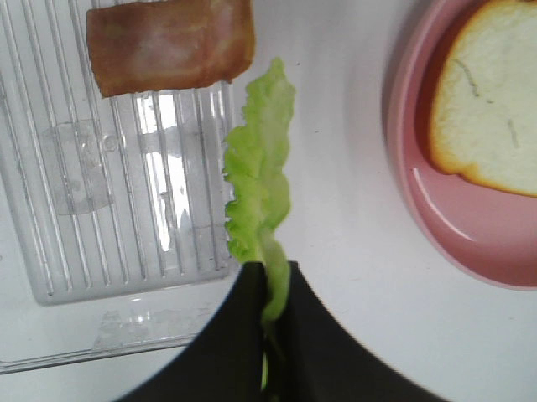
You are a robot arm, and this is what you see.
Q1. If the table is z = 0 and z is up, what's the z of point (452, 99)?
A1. approximately 25 millimeters

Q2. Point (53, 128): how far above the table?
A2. approximately 0 millimeters

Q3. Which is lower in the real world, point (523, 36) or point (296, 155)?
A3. point (296, 155)

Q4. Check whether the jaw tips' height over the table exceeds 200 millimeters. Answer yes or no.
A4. no

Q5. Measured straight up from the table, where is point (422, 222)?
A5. approximately 27 millimeters

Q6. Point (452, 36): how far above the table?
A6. approximately 20 millimeters

